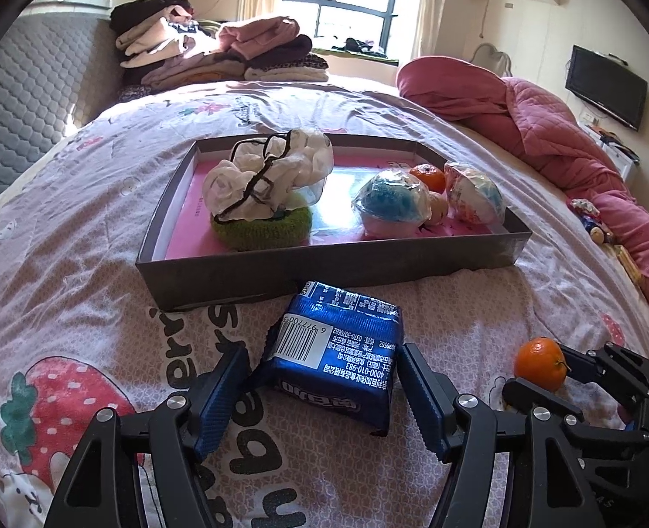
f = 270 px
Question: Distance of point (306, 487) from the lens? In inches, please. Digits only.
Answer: 3.2

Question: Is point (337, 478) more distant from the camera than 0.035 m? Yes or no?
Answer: Yes

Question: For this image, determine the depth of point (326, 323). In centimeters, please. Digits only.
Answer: 11.3

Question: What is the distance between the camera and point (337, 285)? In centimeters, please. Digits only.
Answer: 16.0

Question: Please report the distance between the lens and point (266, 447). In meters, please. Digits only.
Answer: 0.090

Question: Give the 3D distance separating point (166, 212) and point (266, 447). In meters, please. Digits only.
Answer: 0.172

